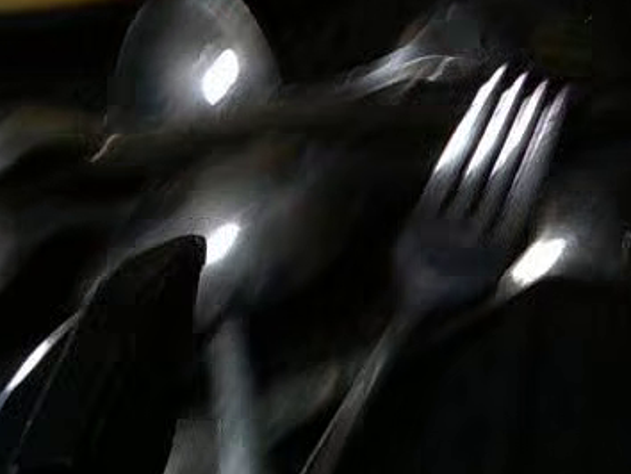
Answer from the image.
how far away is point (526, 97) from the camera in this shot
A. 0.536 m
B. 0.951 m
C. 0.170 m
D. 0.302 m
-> C.
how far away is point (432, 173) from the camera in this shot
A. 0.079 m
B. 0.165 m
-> B.
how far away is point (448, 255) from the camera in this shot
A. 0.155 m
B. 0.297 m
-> A.
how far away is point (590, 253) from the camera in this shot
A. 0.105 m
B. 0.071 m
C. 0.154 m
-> C.
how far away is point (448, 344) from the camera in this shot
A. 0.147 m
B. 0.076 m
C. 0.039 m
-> A.
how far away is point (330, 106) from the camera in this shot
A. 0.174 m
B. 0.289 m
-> A.
